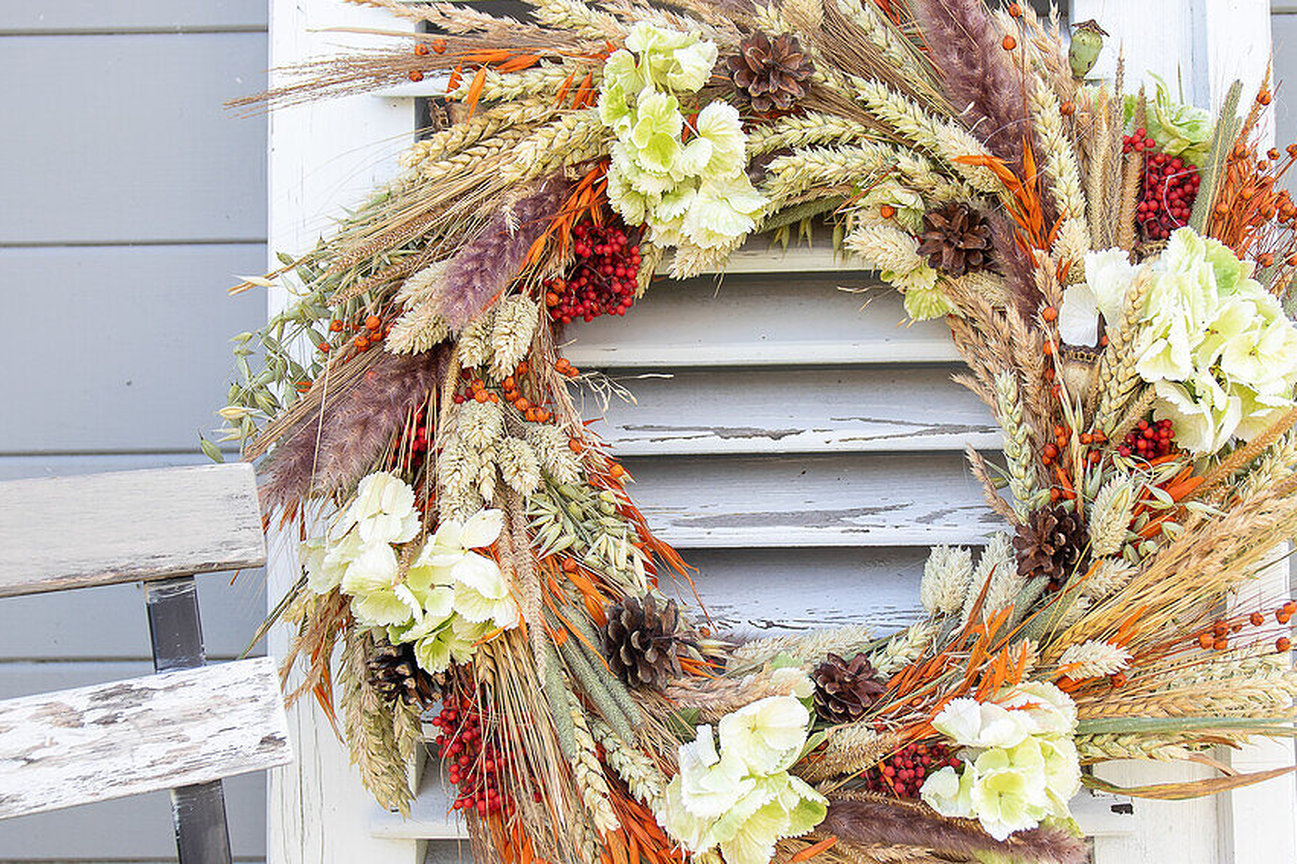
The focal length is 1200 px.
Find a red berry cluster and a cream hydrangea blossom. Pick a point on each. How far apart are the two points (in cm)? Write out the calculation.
Red berry cluster: at (473, 758), depth ≈ 55.0 cm
Cream hydrangea blossom: at (1195, 339), depth ≈ 53.2 cm
Difference across the image ≈ 37.7 cm
Depth difference = 55.0 - 53.2 = 1.8 cm
Straight-line distance = sqrt(difference across the image^2 + depth difference^2) = sqrt(37.7^2 + 1.8^2) = 37.7 cm
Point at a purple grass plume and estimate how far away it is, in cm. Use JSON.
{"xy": [962, 35], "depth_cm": 56.2}
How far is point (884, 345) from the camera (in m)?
0.610
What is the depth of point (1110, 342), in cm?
55.5
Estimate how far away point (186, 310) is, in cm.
72.2
